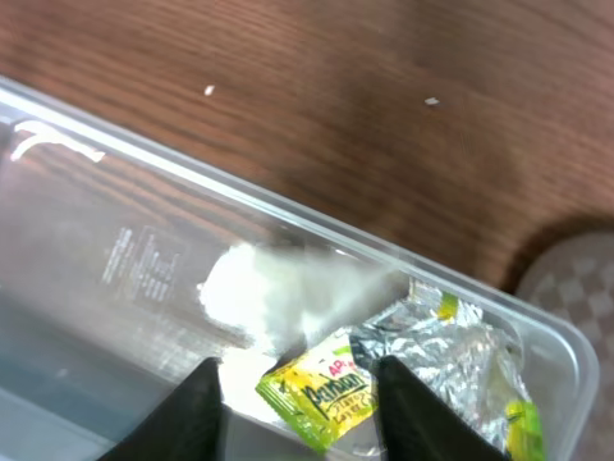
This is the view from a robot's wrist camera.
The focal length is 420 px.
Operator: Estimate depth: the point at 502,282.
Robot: 24.0 centimetres
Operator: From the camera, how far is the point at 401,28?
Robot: 24.6 centimetres
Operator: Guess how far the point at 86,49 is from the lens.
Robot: 25.3 centimetres
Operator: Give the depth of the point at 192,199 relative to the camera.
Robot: 24.8 centimetres
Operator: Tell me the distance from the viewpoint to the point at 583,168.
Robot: 24.1 centimetres
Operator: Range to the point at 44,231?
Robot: 25.1 centimetres
